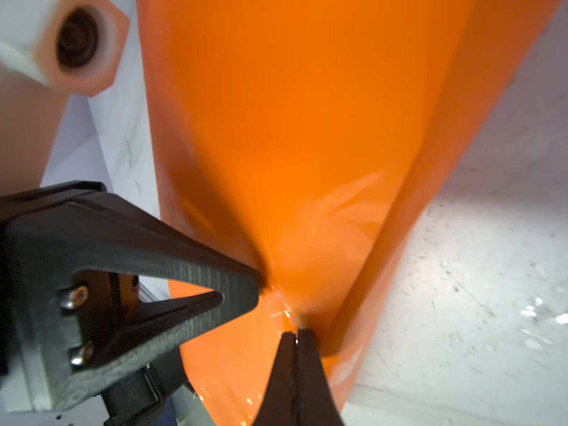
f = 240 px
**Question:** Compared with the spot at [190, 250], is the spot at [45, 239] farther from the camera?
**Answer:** nope

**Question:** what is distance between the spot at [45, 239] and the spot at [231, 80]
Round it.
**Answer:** 0.07 metres

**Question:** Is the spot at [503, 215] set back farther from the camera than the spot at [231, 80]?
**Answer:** yep

